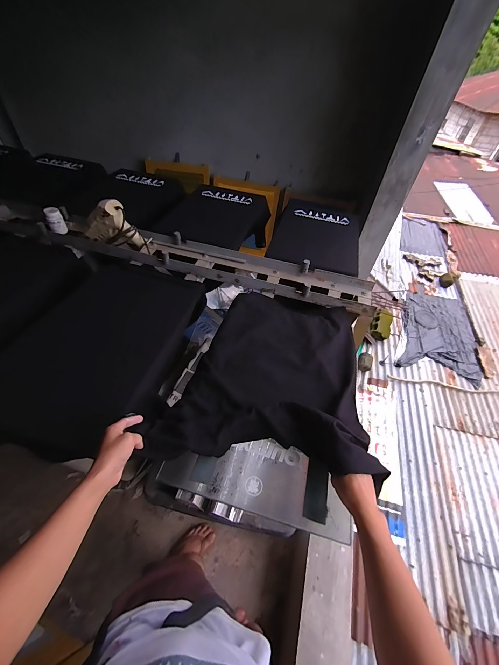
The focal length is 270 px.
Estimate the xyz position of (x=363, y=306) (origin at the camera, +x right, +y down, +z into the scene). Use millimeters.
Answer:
(413, -96, 973)

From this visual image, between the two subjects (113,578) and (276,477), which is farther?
(113,578)

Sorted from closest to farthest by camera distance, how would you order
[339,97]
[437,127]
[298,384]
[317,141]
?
[298,384], [437,127], [339,97], [317,141]

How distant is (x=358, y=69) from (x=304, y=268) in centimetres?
164.7

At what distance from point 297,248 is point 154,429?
1029 mm

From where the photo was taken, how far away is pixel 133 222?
1.411 metres

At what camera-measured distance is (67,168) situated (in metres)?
1.828

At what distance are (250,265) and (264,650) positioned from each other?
3.564 ft

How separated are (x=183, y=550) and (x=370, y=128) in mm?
2816

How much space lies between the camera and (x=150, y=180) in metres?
1.739

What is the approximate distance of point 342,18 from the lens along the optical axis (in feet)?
5.255

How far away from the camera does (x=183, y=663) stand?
34.0cm

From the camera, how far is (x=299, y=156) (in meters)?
2.122

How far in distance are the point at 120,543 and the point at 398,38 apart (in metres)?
3.187

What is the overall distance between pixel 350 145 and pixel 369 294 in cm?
157.5

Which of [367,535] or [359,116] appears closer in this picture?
[367,535]

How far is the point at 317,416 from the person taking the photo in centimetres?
58.5

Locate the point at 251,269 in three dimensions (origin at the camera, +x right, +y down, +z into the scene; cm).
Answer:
(1.0, -27.1, 116.0)

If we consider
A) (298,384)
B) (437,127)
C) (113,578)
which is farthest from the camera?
(437,127)

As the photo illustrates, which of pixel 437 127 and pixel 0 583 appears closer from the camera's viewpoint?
pixel 0 583

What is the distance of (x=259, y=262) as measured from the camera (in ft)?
3.823

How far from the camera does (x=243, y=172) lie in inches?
90.79

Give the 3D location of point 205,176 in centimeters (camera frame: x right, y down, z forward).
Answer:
(-39.1, -139.5, 239.7)
